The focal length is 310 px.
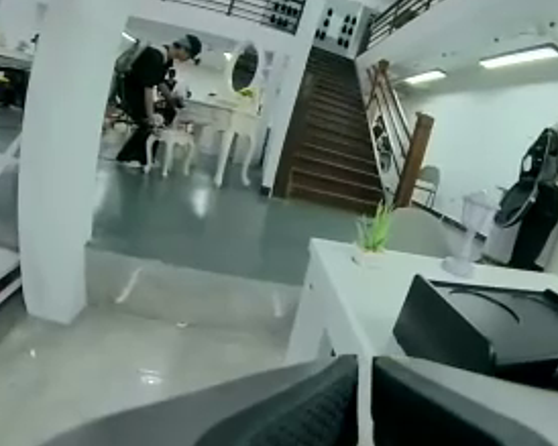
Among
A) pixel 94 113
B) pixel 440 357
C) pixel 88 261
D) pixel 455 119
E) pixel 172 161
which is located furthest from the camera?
pixel 455 119

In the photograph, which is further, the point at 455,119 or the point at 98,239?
the point at 455,119

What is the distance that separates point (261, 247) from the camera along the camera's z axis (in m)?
1.92

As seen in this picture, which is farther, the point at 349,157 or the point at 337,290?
the point at 349,157

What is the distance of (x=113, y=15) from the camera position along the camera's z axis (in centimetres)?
104.9

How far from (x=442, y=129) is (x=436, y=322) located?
502.2 cm

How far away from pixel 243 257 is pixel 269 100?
127.43 inches

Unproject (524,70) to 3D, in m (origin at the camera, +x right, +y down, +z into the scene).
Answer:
(2.955, -1.944, 2.753)

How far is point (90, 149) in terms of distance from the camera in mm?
1251

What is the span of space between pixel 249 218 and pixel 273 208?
465 millimetres

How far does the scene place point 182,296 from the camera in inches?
58.60

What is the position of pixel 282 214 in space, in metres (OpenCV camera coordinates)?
(0.023, -0.070, 2.705)

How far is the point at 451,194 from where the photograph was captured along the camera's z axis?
3.98m

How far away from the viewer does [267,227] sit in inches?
91.16

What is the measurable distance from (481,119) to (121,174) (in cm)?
436.3

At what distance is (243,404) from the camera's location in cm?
7.3

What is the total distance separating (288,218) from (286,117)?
1129 mm

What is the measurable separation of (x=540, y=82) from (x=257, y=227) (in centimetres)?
354.6

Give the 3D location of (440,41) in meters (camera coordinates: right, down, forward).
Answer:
(2.074, -2.494, 3.355)

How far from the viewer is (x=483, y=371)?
188mm

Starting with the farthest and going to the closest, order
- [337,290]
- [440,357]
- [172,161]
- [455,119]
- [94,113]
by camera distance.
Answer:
[455,119] → [172,161] → [94,113] → [337,290] → [440,357]

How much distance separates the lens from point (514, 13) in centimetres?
205.9

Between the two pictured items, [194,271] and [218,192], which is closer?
[194,271]
